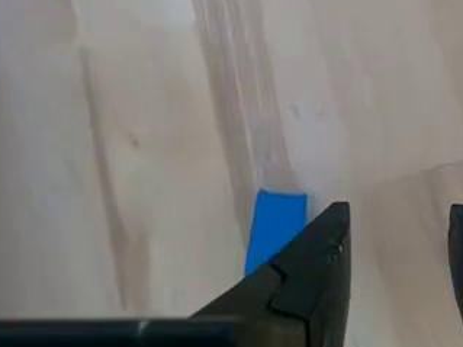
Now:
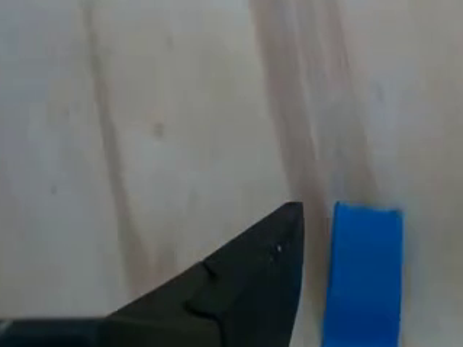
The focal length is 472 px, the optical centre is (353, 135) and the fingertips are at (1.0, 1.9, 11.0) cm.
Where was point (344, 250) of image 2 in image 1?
[262, 224]
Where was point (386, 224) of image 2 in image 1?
[296, 204]
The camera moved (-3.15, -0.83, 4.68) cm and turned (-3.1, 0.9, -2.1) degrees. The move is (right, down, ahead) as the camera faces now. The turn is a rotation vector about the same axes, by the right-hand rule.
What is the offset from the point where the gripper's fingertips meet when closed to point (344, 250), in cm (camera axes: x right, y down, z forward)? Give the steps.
In image 1: (262, 224)
Lens distortion: small
With the camera's turn undone = (262, 224) rotated by (3.1, -0.9, 2.1) degrees = (252, 195)
Parallax in x = 252 − 344 = -92 px
Pixels from centre = 252 − 353 = -101 px
Depth = (focal length × move right − pixels from centre × move ahead) ÷ parallax = (472 × (-3.15) − (-101) × 4.68) ÷ (-92) = (-1486.8 − (-472.68)) ÷ (-92) = -1014.12 ÷ (-92) = 11.0 cm
Right of the camera = (x − centre x) × depth ÷ focal length = (344 − 353) × 11.0 ÷ 472 = -0.2 cm
Down from the camera = (y − centre y) × depth ÷ focal length = (250 − 135) × 11.0 ÷ 472 = 2.7 cm
From the fingertips = (right, down, depth) − fingertips = (-0.2, 2.7, 11.0) − (1.0, 1.9, 11.0) = (-1.2, 0.8, 0.0) cm
If I closed now, would that point be between the fingertips? yes
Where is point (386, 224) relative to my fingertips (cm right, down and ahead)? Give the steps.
In image 1: (296, 204)
Lens distortion: small
With the camera's turn undone = (296, 204) rotated by (3.1, -0.9, 2.1) degrees = (287, 176)
Parallax in x = 287 − 386 = -99 px
Pixels from centre = 287 − 353 = -66 px
Depth = (focal length × move right − pixels from centre × move ahead) ÷ parallax = (472 × (-3.15) − (-66) × 4.68) ÷ (-99) = (-1486.8 − (-308.88)) ÷ (-99) = -1177.92 ÷ (-99) = 11.9 cm
Right of the camera = (x − centre x) × depth ÷ focal length = (386 − 353) × 11.9 ÷ 472 = 0.8 cm
Down from the camera = (y − centre y) × depth ÷ focal length = (224 − 135) × 11.9 ÷ 472 = 2.2 cm
From the fingertips = (right, down, depth) − fingertips = (0.8, 2.2, 11.9) − (1.0, 1.9, 11.0) = (-0.2, 0.3, 0.9) cm
If I closed now, would that point be between the fingertips? maybe
